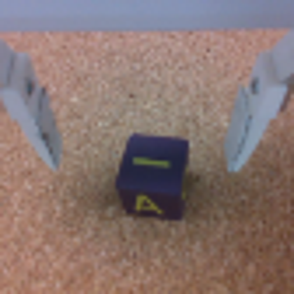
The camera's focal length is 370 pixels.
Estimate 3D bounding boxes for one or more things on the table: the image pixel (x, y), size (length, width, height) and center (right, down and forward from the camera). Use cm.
1. dark purple cube: [152, 173]; [3.4, 3.4, 3.6]; [0.6, 1.9, 20.4] cm

